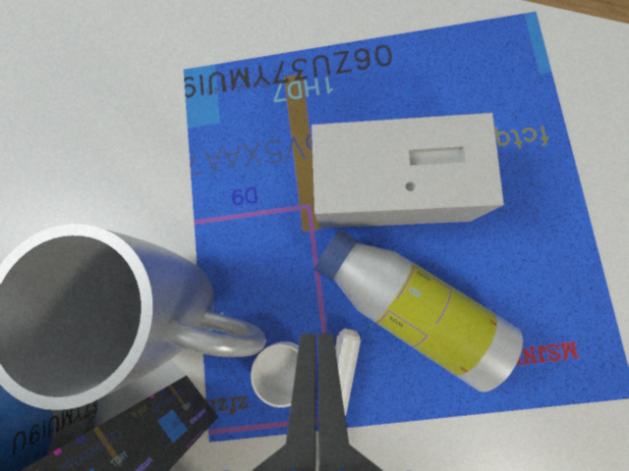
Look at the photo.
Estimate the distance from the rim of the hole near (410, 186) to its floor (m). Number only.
0.004

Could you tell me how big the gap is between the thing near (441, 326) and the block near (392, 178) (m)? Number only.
0.005

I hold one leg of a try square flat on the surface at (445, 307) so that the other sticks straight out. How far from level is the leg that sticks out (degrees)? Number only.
71

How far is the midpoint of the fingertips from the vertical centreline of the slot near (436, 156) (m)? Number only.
0.113

